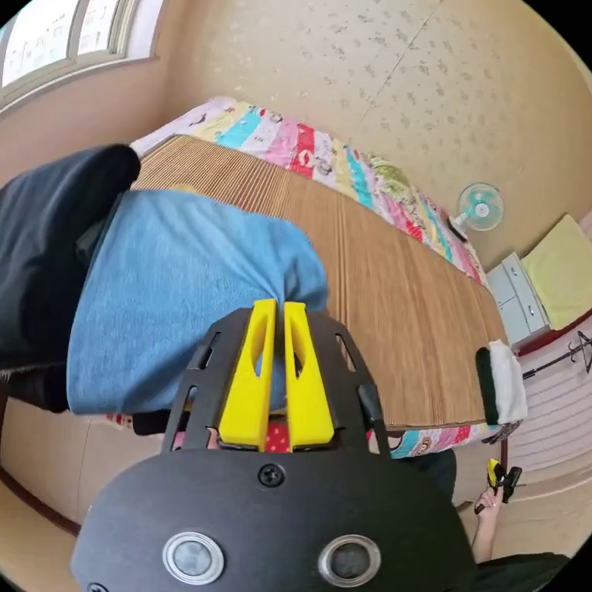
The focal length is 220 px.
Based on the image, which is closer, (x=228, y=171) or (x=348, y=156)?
(x=228, y=171)

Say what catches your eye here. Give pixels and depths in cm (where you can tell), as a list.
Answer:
- bamboo mat [387,290]: 62.2 cm
- blue jeans [178,290]

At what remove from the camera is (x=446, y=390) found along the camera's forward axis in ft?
1.775

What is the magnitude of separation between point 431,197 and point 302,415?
73.79 inches

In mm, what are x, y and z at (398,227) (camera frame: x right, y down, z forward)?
(449, -299, 882)

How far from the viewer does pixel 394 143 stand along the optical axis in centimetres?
114.9

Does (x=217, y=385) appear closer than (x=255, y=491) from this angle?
No

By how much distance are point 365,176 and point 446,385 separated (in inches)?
39.72

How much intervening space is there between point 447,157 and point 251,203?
1.503 m

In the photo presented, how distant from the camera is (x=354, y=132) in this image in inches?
44.56

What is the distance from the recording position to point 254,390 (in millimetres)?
72

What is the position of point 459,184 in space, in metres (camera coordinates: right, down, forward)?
(1.240, -0.843, 1.271)

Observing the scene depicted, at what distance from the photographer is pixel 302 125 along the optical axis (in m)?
1.084

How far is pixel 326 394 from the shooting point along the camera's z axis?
7.2 cm

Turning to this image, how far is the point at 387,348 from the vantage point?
0.508 meters

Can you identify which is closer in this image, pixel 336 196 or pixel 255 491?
pixel 255 491

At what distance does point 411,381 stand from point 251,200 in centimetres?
63.5

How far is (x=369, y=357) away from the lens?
0.472m
